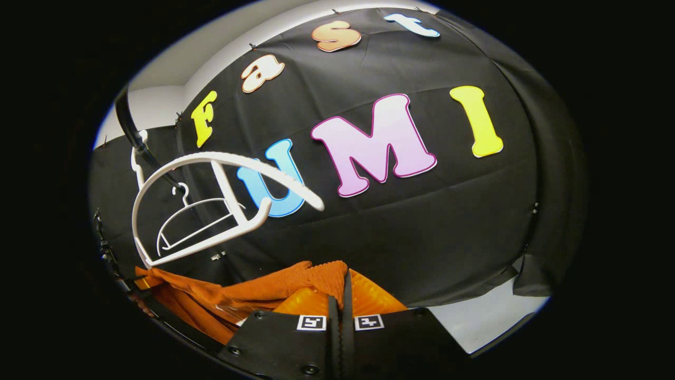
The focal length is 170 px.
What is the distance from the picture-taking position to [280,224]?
663 millimetres

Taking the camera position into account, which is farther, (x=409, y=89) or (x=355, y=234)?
(x=355, y=234)

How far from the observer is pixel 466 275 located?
1.796ft

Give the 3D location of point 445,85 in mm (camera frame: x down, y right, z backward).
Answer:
(-420, 361, -369)

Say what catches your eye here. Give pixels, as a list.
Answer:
- rail (131, 131)
- garment (274, 287)

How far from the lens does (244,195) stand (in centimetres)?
67.7

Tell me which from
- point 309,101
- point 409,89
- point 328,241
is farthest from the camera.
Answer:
point 328,241

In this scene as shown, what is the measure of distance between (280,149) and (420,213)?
21.74 inches

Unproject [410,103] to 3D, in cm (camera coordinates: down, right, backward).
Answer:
(-32.4, 22.1, -42.2)

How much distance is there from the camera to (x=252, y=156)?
615 mm

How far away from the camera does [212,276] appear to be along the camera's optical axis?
0.70 meters

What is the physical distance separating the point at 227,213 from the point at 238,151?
0.42 metres

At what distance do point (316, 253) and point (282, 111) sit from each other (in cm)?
65.7

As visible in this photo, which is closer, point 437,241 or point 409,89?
point 409,89

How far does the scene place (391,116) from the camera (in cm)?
44.8

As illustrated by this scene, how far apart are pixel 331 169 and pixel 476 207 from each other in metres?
0.55

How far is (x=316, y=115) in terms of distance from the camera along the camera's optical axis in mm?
519

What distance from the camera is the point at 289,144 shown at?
22.06 inches
